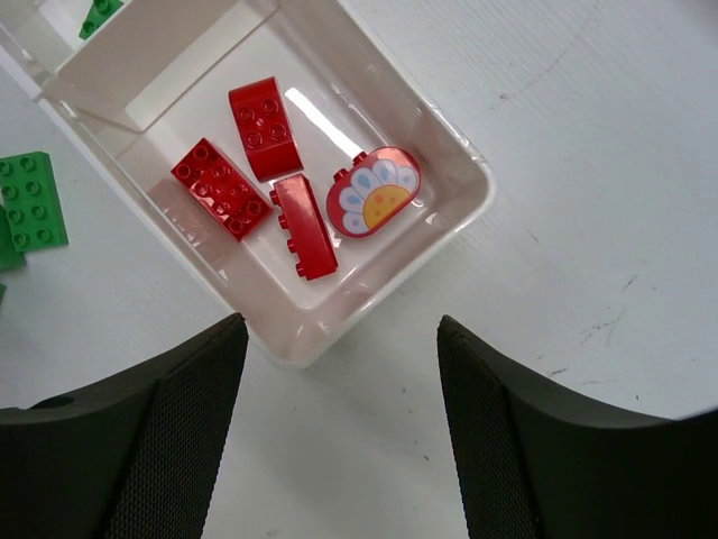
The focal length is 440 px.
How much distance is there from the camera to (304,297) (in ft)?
1.00

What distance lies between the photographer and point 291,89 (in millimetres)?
293

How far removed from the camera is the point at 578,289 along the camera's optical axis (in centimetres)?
30.4

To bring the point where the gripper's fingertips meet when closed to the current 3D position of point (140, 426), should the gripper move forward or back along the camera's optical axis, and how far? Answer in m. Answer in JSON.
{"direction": "back", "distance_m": 0.072}

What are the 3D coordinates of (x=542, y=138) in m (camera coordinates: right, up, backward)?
(0.124, 0.093, -0.297)

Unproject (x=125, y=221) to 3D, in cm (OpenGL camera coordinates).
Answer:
(-16.3, 3.8, -30.3)

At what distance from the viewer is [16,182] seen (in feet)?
0.96

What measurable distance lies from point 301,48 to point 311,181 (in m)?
0.09

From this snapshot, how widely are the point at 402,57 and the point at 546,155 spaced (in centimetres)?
11.8

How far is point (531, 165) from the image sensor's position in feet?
0.98

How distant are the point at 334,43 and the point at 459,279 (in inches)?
6.65

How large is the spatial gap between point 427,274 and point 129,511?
248 mm

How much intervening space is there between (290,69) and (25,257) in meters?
0.23

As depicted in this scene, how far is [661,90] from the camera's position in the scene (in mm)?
294

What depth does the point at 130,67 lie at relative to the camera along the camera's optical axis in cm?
26.6

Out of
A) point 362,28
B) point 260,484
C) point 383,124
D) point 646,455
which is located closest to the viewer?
point 646,455

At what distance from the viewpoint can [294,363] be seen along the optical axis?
0.710 feet

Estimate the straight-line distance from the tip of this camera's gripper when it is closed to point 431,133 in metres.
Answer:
0.13

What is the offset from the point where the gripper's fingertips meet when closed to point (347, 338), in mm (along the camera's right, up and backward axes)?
(-2, -27, -158)

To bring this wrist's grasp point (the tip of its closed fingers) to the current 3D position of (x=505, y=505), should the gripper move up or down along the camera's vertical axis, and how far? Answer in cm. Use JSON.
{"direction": "down", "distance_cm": 2.6}

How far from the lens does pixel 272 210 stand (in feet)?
0.93

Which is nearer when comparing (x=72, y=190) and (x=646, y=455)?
(x=646, y=455)

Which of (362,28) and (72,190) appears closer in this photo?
(362,28)

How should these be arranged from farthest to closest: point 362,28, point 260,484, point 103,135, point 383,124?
1. point 260,484
2. point 383,124
3. point 103,135
4. point 362,28

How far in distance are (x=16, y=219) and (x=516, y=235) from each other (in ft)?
1.12

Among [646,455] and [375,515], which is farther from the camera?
[375,515]

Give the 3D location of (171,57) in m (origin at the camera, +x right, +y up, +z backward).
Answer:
(-0.124, 0.143, -0.286)
